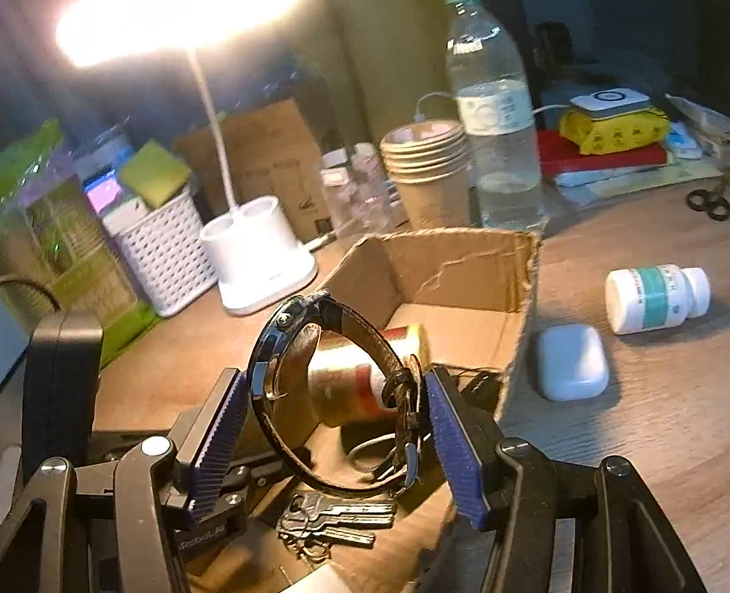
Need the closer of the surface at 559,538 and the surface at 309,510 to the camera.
surface at 559,538
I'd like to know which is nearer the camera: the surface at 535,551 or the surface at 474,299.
surface at 535,551
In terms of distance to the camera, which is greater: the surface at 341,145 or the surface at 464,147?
surface at 341,145
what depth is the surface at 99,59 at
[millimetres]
155
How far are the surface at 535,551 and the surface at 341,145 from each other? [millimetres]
463
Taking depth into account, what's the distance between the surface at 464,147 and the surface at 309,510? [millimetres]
288
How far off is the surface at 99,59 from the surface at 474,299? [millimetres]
312
